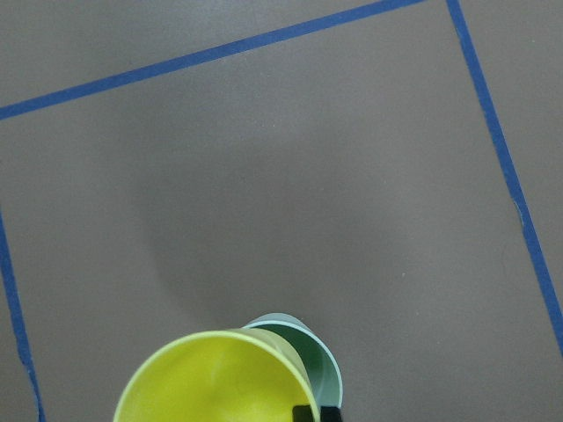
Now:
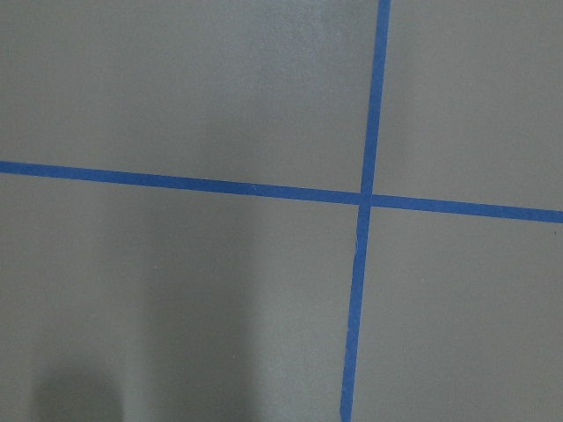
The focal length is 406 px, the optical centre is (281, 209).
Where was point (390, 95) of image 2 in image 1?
out of view
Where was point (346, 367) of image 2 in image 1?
[496, 152]
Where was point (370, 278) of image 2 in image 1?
[483, 59]
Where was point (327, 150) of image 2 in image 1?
out of view
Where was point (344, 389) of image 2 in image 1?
[504, 173]
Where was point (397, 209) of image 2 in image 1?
out of view
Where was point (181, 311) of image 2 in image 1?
[315, 160]
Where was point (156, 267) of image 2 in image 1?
[273, 127]
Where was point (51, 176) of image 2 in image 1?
[139, 80]
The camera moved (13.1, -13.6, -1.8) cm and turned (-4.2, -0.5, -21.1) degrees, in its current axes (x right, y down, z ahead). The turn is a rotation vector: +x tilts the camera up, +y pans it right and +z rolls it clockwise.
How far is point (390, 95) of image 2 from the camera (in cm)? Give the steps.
In image 1: out of view, so can't triangulate
Estimated depth ≈ 34.0 cm
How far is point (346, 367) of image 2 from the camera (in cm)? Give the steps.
In image 1: (496, 152)
Lens distortion: small
With the camera's turn undone = (496, 152) rotated by (4.2, 0.5, 21.1) degrees = (513, 205)
Shift in x = 513 - 346 = 167 px
Pixels from centre = 513 - 281 = 232 px
Depth = (focal length · move right - pixels from centre · move ahead) / shift = (406 · 13.1 - 232 · (-1.8)) / 167 = (5318.6 - (-417.6)) / 167 = 5736.2 / 167 = 34.3 cm
